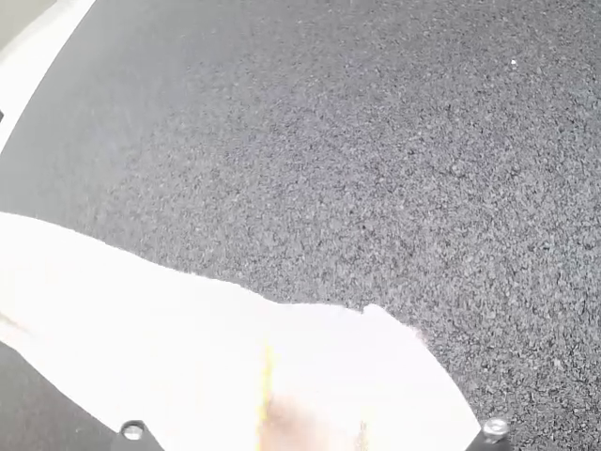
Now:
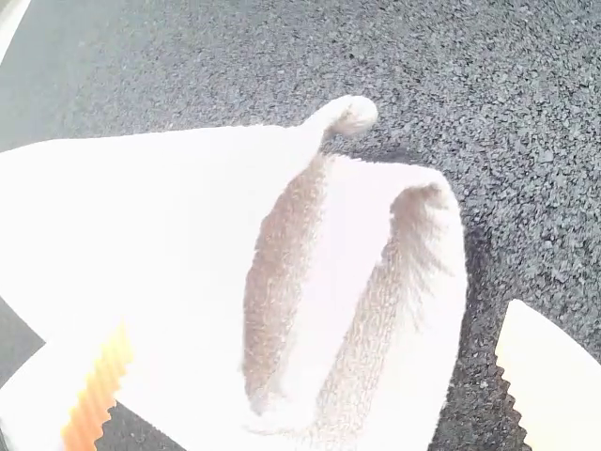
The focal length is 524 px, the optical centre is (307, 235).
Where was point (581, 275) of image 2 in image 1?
[503, 389]
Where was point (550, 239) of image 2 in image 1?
[486, 366]
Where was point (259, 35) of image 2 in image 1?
[291, 192]
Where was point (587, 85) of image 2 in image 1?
[525, 266]
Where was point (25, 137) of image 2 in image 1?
[49, 218]
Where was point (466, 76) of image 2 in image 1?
[443, 255]
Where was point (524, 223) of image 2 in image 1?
[470, 356]
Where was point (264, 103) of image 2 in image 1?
[293, 251]
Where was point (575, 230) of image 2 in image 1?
[502, 362]
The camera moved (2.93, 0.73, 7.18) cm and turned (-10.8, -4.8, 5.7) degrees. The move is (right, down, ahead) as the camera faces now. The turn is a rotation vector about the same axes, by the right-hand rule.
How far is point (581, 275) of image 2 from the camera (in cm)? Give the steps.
Same point in image 1: (503, 389)
Lens distortion: too large to triangulate
Depth by eye ≈ 10.5 cm
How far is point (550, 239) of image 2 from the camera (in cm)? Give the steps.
Same point in image 1: (486, 366)
Lens distortion: too large to triangulate
Depth by eye ≈ 11.2 cm
